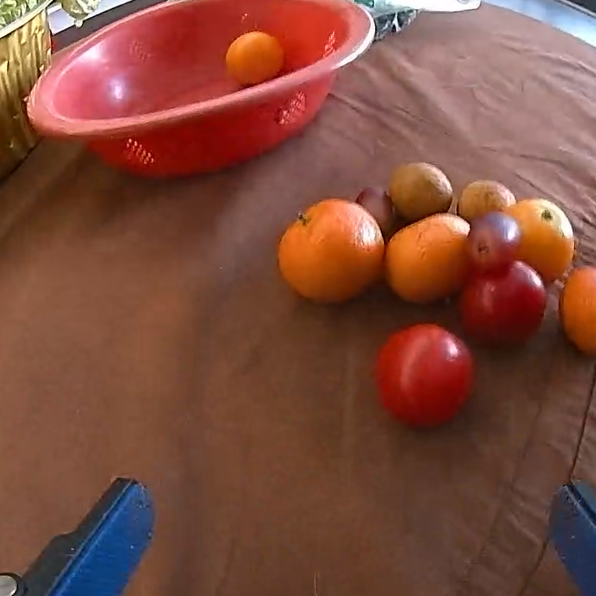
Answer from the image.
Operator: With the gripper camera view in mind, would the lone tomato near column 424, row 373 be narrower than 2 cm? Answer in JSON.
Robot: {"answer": false}
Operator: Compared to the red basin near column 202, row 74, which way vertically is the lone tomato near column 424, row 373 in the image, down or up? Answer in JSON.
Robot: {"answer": "down"}
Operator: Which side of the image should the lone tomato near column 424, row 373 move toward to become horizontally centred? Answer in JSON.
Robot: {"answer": "left"}
